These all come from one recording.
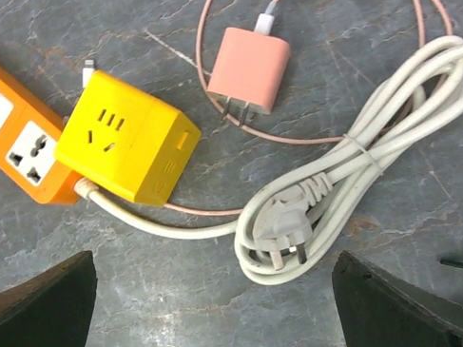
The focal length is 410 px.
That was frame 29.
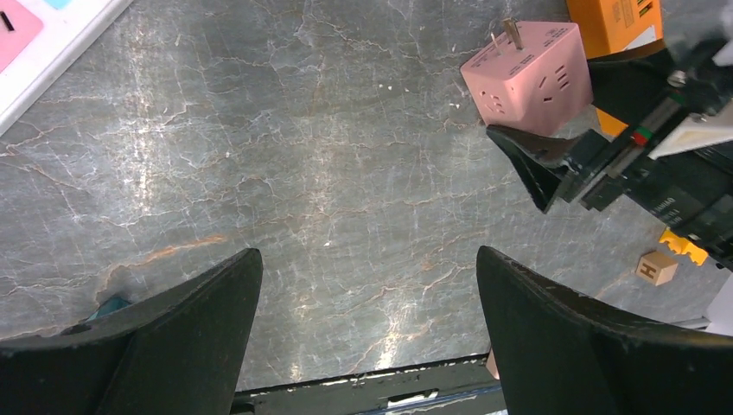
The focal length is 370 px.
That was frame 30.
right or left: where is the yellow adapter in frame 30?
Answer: right
